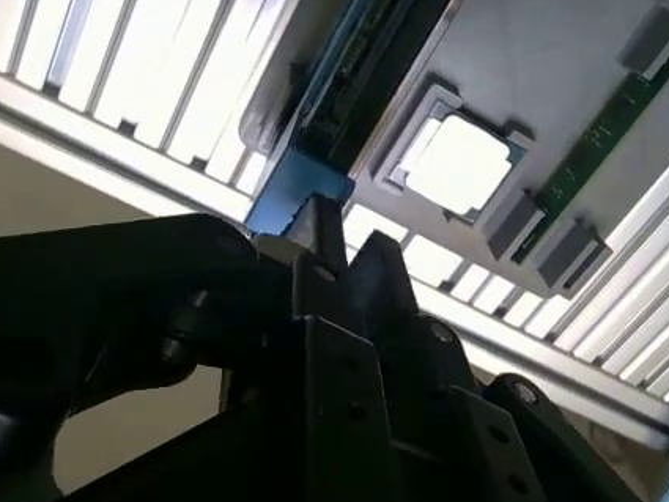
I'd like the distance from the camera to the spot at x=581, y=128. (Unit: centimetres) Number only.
31
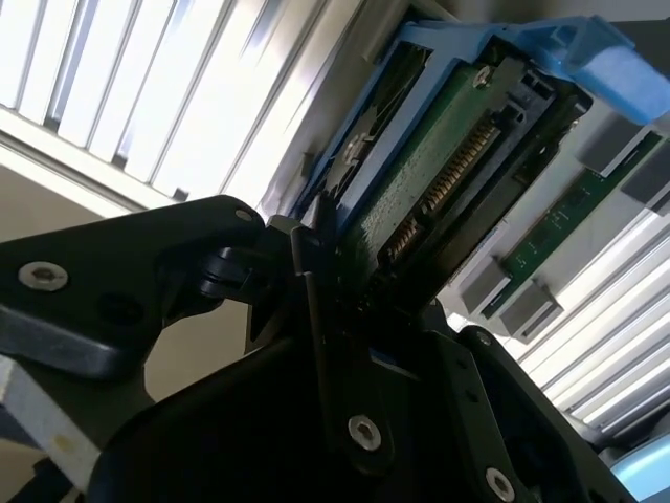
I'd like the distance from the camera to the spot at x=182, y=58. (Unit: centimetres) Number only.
22
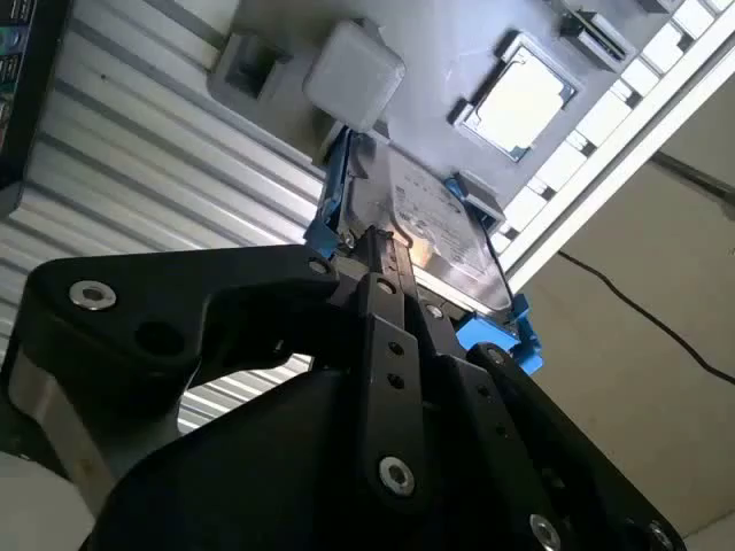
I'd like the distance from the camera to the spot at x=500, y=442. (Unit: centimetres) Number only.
8
